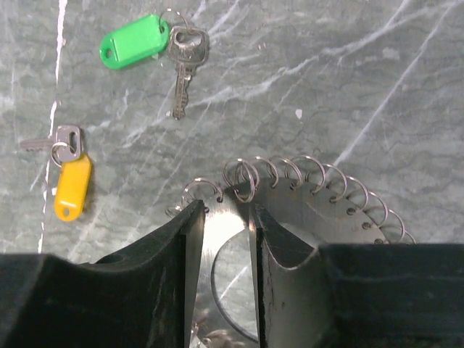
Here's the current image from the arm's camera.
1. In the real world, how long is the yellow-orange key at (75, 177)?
Roughly 0.043 metres.
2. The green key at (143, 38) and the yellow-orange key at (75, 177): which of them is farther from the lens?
The yellow-orange key.
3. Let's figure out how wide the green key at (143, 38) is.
Roughly 0.022 metres.
